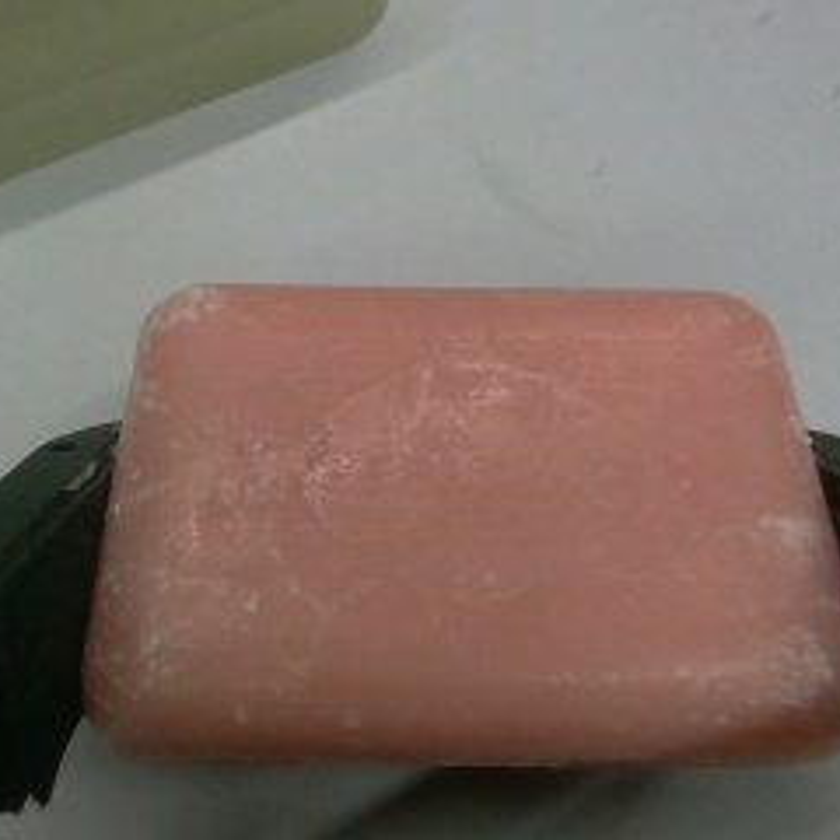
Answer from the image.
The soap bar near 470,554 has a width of 45 millimetres.
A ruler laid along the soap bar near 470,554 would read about 67 millimetres.
